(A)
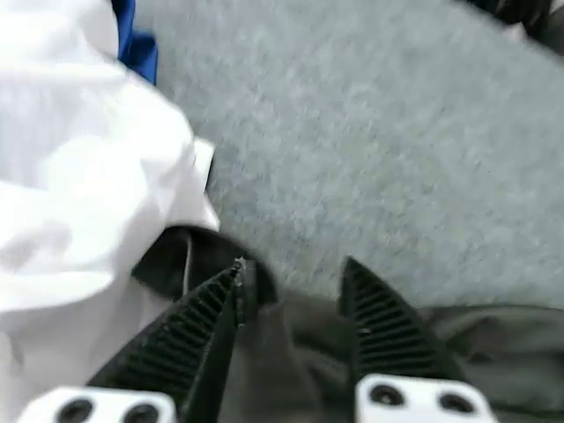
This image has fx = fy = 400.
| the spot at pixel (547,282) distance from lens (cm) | 27.1 |
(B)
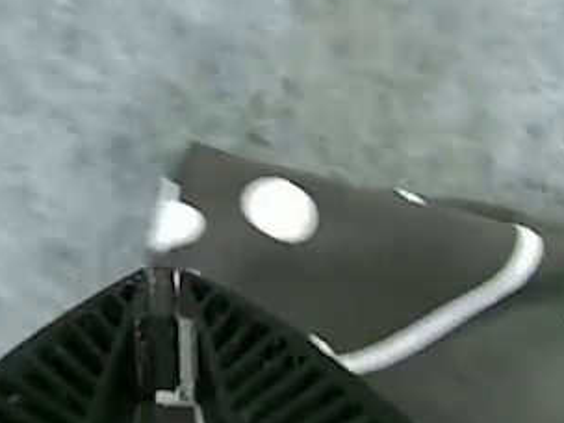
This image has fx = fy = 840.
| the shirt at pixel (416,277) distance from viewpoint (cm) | 14.9 |
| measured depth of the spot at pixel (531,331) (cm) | 15.4 |
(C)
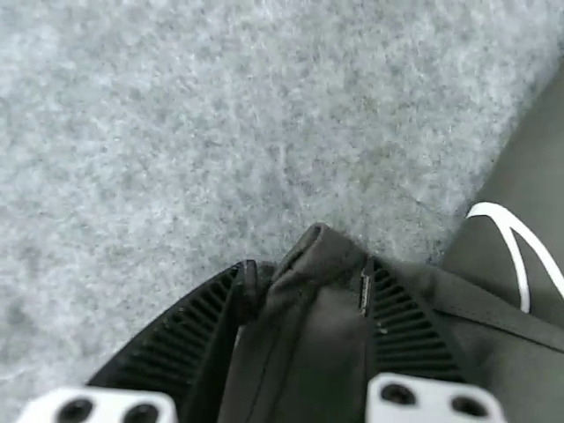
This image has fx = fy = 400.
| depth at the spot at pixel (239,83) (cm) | 13.0 |
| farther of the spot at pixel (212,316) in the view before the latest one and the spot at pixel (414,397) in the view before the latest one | spot at pixel (414,397) in the view before the latest one |
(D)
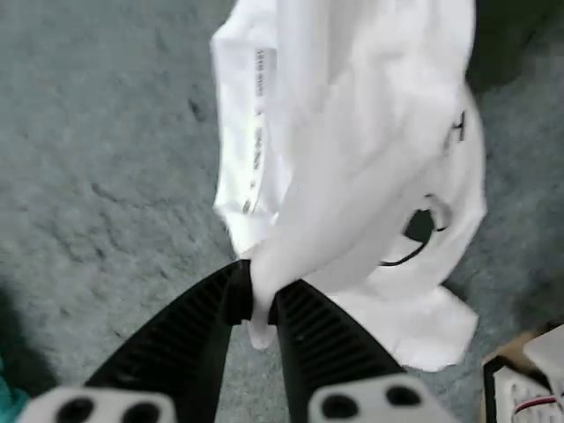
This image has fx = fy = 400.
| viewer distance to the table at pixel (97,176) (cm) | 30.8 |
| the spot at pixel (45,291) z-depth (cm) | 31.5 |
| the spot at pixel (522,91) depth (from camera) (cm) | 27.8 |
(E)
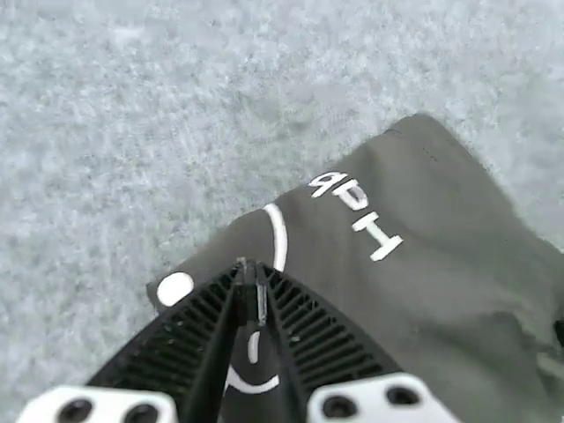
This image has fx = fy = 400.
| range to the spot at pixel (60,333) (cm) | 13.7 |
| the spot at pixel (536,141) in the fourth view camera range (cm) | 27.9 |
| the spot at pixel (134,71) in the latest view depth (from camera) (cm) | 18.8 |
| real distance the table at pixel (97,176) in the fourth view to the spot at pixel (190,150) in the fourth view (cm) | 7.6 |
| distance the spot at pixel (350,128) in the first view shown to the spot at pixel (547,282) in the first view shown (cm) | 17.0 |
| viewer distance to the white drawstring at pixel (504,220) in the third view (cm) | 13.1 |
